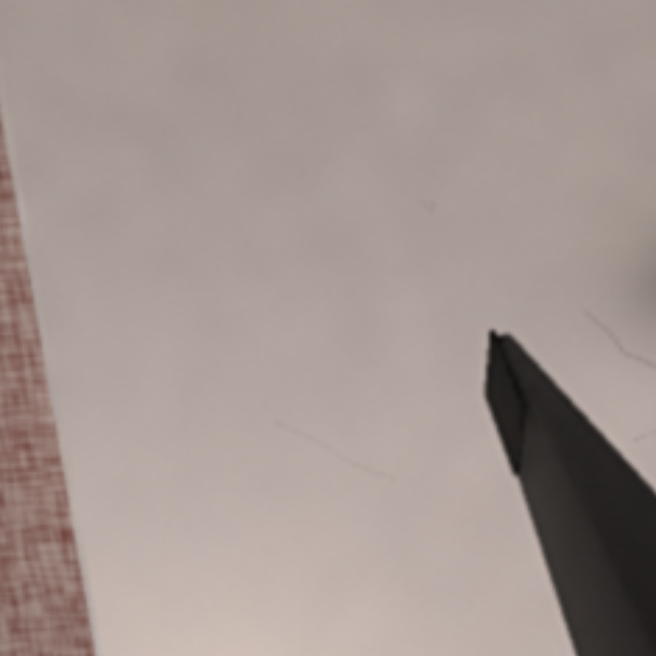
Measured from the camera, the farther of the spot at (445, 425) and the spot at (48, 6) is the spot at (445, 425).
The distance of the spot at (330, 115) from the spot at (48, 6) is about 5 cm.
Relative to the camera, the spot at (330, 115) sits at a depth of 15 cm.
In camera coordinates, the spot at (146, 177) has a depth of 15 cm.
